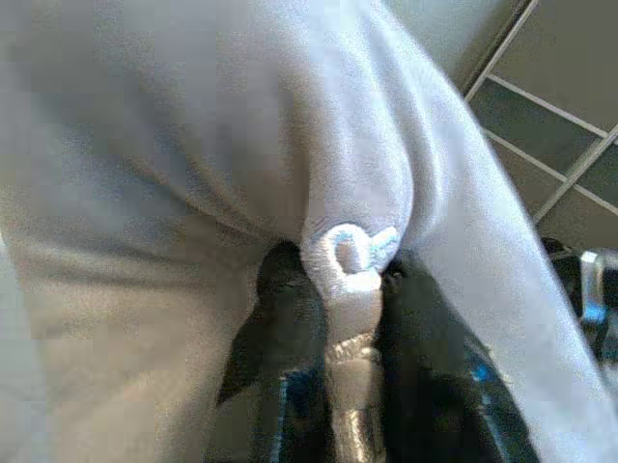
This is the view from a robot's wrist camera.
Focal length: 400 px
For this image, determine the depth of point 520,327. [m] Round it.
0.10 metres.
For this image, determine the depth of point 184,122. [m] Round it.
0.08 metres.
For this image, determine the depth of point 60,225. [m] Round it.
0.10 metres.
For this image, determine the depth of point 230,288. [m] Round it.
0.10 metres.
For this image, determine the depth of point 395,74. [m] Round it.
0.09 metres.
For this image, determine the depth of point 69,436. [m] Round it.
0.10 metres.
